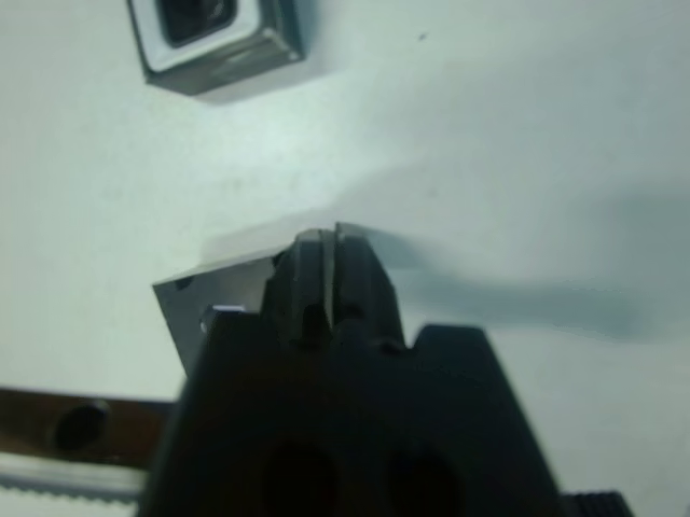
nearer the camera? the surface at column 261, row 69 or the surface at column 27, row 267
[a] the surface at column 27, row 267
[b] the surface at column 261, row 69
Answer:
b
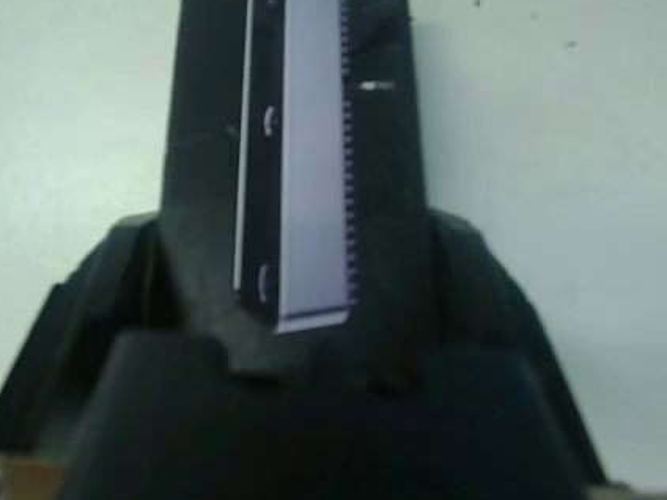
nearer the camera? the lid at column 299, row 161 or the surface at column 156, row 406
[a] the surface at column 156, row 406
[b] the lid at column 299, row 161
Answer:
a
